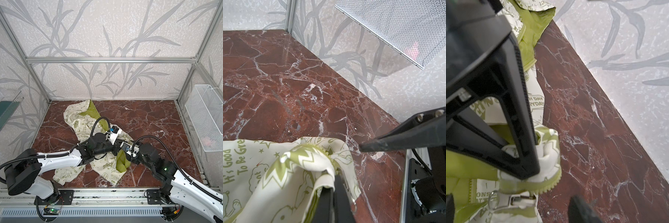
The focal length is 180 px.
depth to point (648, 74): 58.4 centimeters
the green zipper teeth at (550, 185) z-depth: 13.0 centimeters
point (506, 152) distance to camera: 10.7 centimeters
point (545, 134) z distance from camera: 14.1 centimeters
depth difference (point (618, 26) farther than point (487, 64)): 51.8 centimeters
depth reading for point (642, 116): 62.7 centimeters
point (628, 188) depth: 47.8 centimeters
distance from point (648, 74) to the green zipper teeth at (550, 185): 53.9 centimeters
